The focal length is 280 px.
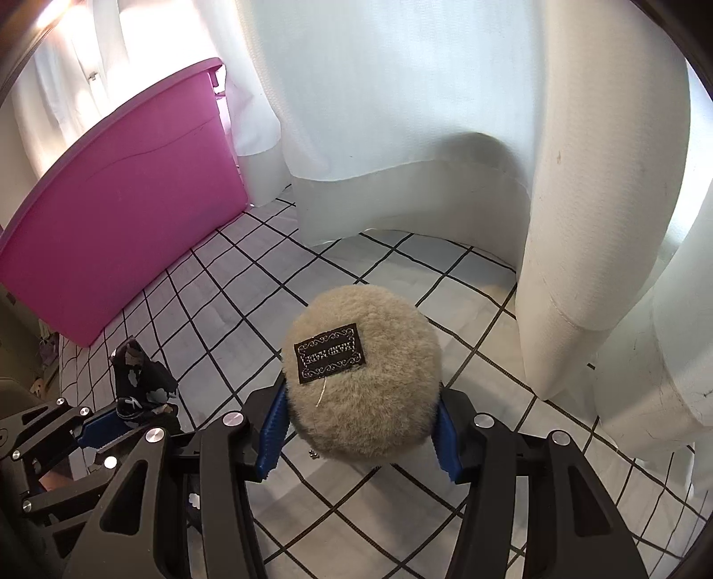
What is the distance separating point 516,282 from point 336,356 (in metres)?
0.149

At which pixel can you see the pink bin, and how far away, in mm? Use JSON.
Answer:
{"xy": [134, 223], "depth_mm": 197}

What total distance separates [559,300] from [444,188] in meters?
0.124

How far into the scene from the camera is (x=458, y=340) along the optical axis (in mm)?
154

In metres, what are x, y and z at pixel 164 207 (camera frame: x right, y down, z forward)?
(-0.198, -0.098, 0.215)

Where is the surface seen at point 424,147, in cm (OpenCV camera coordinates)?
(4.5, -10.6, 16.1)

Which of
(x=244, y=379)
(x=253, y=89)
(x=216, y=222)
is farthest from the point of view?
(x=216, y=222)

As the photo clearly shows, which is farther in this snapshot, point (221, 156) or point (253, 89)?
point (221, 156)

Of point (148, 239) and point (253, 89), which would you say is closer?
point (253, 89)

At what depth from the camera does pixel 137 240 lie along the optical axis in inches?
8.24

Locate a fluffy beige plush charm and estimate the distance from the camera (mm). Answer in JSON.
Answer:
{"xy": [361, 356], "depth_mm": 89}

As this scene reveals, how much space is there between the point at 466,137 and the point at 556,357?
0.143 meters

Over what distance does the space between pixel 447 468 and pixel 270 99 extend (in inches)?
8.70

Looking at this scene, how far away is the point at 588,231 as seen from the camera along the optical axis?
2.52 inches

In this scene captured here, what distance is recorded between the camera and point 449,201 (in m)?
0.187

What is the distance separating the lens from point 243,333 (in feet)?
0.608

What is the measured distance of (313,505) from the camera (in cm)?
11.2

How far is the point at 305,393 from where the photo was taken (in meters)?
0.090

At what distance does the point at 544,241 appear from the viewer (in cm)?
9.5
